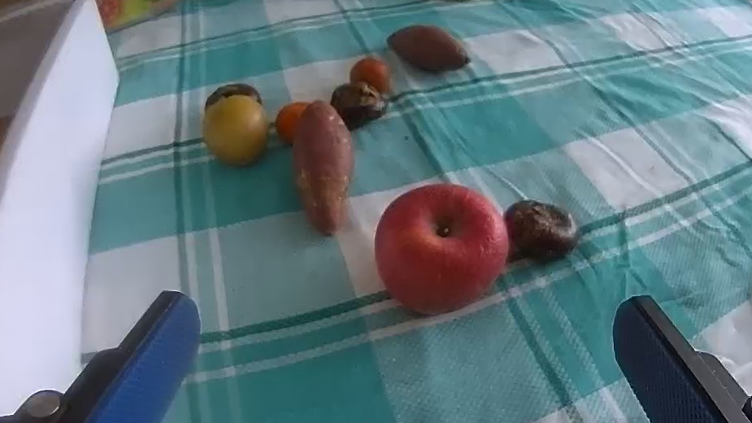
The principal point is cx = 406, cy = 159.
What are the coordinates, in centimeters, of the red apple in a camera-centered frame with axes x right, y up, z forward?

[1.7, -4.1, 23.7]

